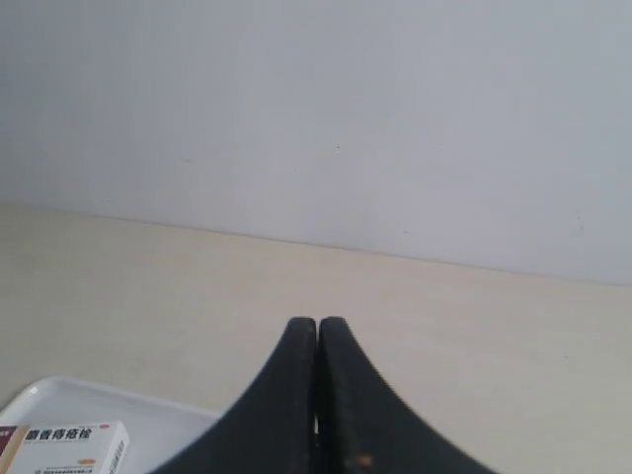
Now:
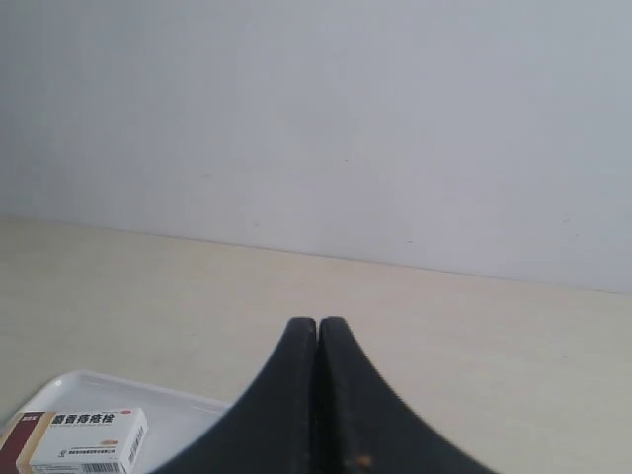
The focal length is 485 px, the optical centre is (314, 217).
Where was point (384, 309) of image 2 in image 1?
[379, 305]
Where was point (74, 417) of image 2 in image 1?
[49, 432]
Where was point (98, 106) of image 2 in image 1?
[70, 85]
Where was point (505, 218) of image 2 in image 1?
[507, 209]
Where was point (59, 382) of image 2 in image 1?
[34, 390]
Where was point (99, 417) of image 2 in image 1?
[75, 432]
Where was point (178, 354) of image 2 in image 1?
[161, 356]
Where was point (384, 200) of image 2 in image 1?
[379, 189]
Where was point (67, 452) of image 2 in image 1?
[42, 472]
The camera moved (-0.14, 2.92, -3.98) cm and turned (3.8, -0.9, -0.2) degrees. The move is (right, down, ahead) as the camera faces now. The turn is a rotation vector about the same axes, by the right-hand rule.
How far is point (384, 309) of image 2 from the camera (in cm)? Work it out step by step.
Match in image 1: (379, 305)
Lens distortion: small
Corrected for the turn = (379, 305) rotated by (-3.8, 0.9, 0.2) degrees = (387, 339)
Disparity in y = 339 − 309 = 30 px
Pixels from centre = 339 − 217 = 122 px
Depth = (focal length × move down − pixels from centre × move ahead) ÷ disparity = (485 × 2.92 − 122 × (-3.98)) ÷ 30 = (1416.2 − (-485.56)) ÷ 30 = 1901.76 ÷ 30 = 63.4 cm
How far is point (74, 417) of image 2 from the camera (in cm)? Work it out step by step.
Match in image 1: (49, 432)
Lens distortion: small
Corrected for the turn = (49, 432) rotated by (-3.8, 0.9, 0.2) degrees = (50, 469)
Disparity in y = 469 − 417 = 52 px
Pixels from centre = 469 − 217 = 252 px
Depth = (focal length × move down − pixels from centre × move ahead) ÷ disparity = (485 × 2.92 − 252 × (-3.98)) ÷ 52 = (1416.2 − (-1002.96)) ÷ 52 = 2419.16 ÷ 52 = 46.5 cm
